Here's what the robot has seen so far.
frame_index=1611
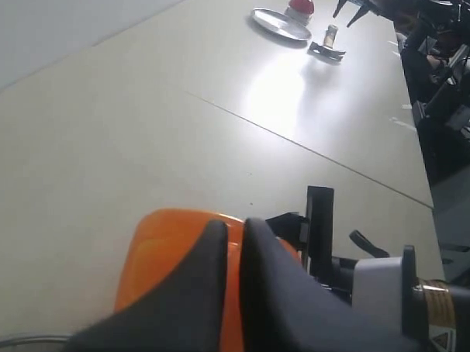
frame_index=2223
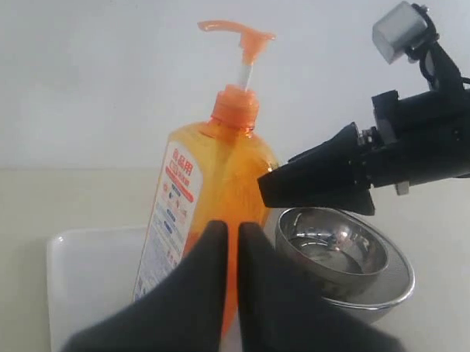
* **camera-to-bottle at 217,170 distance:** 28 centimeters.
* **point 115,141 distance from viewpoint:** 64 centimeters.
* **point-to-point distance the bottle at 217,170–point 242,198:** 3 centimeters.
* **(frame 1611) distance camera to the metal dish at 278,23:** 100 centimeters.
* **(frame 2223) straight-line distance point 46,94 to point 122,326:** 58 centimeters.
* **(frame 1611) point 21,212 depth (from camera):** 43 centimeters.
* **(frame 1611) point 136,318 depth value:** 6 centimeters.
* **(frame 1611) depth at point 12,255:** 39 centimeters.
